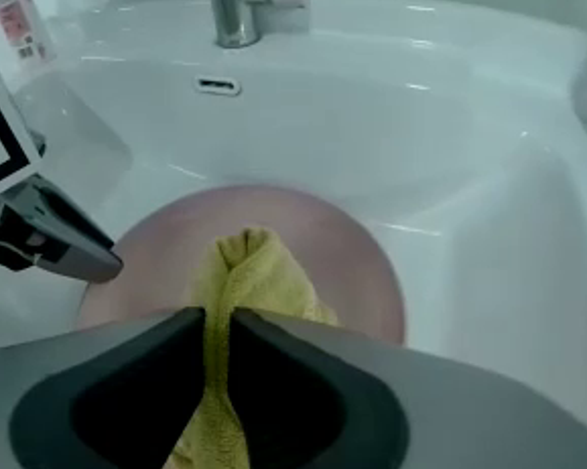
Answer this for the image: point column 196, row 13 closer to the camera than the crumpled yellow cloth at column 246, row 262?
no
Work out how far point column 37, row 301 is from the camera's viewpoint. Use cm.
From the viewpoint of this photo, point column 37, row 301 is 24.8 cm away.
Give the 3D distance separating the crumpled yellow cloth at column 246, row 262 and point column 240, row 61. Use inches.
Going straight from the crumpled yellow cloth at column 246, row 262 to point column 240, row 61 covers 8.4 in.
